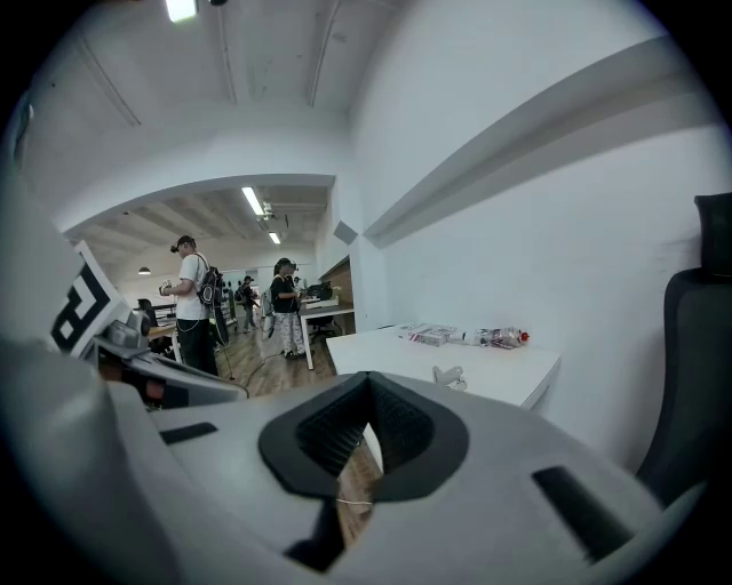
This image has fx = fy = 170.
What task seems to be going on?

No clear task is under way at the gripper, which is holding nothing obvious near a white table with a few items on it.

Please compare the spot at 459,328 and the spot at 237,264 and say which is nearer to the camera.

The spot at 459,328

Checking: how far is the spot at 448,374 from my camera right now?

About 0.42 metres

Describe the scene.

A fisheye view from a grey gripper with black ribbed fingers shows a white-walled room with a white table holding a few items, and a dark chair at the right. In the background, several people wearing headgear and backpacks stand near desks on a wood-look floor.

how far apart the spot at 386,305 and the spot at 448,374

About 1.14 metres

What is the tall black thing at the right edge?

It is an office chair with a headrest.

